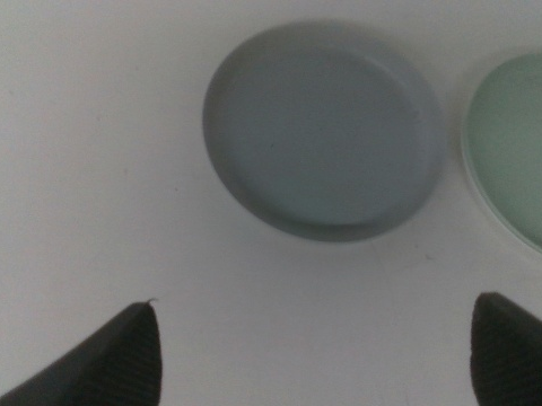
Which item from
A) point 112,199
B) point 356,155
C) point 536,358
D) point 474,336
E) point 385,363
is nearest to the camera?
point 536,358

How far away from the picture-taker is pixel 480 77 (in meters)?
0.421

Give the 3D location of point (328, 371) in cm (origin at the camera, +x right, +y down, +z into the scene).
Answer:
(3.7, 10.9, 32.8)

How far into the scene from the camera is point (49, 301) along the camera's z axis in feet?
1.086

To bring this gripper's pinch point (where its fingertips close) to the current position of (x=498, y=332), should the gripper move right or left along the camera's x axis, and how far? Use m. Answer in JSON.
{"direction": "right", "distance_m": 0.034}

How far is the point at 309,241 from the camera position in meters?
0.358

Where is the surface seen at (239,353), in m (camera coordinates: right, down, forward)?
(-0.020, 0.096, 0.328)

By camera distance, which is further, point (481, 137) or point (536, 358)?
point (481, 137)

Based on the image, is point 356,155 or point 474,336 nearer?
point 474,336

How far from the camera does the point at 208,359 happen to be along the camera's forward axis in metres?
0.326

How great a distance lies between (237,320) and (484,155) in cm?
22.7

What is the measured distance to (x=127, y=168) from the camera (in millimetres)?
367

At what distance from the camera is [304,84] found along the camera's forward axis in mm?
401

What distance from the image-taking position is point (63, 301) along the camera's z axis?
332 millimetres

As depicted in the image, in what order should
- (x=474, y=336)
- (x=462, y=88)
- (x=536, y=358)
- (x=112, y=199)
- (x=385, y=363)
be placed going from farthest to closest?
1. (x=462, y=88)
2. (x=112, y=199)
3. (x=385, y=363)
4. (x=474, y=336)
5. (x=536, y=358)

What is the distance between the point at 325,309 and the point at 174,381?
0.106 metres

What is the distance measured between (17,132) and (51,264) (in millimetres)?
100

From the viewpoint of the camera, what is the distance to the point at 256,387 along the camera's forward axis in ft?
1.056

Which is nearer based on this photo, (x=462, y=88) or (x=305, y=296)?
(x=305, y=296)

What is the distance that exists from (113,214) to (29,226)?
52 mm

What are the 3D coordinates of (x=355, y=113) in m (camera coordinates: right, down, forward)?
(0.065, -0.070, 0.395)

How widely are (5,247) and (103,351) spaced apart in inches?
11.23

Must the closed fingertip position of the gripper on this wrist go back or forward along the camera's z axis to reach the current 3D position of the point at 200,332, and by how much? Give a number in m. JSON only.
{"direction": "forward", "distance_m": 0.213}

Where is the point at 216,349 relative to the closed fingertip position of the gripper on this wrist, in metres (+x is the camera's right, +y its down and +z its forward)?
(-0.046, 0.064, 0.210)

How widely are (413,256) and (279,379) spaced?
126 millimetres

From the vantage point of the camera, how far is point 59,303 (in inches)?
13.04

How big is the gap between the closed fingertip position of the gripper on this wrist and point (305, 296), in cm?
22.9
